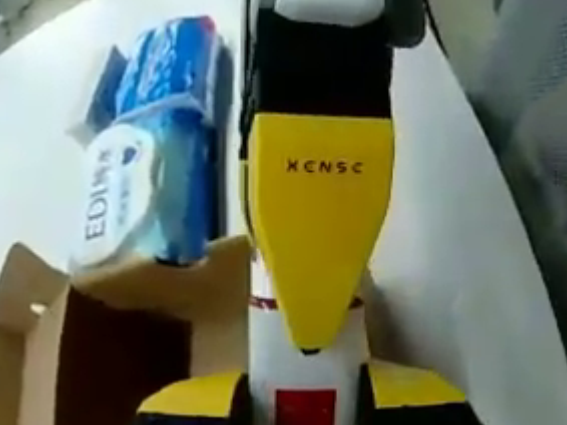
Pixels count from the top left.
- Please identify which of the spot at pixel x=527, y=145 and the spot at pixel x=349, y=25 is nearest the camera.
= spot at pixel x=349, y=25
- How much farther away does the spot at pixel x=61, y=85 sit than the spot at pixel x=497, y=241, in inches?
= 11.8
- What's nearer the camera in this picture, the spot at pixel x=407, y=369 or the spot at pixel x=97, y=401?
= spot at pixel x=407, y=369
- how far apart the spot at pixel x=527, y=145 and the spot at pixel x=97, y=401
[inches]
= 11.9
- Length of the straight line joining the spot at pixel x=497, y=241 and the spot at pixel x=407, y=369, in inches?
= 6.6
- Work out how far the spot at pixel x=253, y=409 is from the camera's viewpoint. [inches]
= 3.8
